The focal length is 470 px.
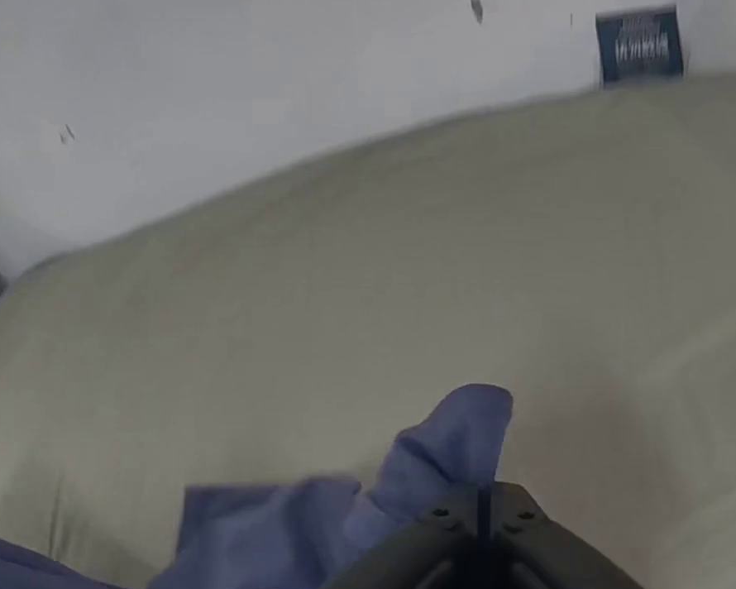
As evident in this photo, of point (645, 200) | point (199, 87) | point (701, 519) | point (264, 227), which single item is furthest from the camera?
point (199, 87)

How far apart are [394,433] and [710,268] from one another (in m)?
0.317

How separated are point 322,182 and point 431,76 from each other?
307 millimetres

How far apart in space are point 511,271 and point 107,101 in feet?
3.238

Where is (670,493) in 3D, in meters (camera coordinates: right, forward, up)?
(0.187, 0.241, -0.133)

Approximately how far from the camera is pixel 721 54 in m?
0.695

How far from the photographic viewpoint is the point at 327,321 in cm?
50.4

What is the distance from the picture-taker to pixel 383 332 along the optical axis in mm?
459

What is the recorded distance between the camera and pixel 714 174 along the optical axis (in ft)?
1.405

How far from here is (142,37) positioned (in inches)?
33.06

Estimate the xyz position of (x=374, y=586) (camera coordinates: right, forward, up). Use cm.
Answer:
(-0.1, 6.9, -4.8)

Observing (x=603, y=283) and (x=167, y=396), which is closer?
(x=603, y=283)

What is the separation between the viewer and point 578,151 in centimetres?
57.5

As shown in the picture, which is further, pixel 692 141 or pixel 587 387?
pixel 692 141

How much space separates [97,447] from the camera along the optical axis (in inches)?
19.54

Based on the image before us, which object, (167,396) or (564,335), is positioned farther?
(167,396)

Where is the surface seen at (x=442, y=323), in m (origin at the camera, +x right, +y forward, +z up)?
(0.069, 0.437, -0.027)

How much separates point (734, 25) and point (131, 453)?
123.9cm

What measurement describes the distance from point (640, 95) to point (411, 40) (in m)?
0.436

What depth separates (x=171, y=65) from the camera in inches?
34.55

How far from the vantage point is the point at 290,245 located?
66.3cm

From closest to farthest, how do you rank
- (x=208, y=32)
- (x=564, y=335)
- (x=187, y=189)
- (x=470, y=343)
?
(x=564, y=335) < (x=470, y=343) < (x=208, y=32) < (x=187, y=189)

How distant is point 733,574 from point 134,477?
0.522 metres
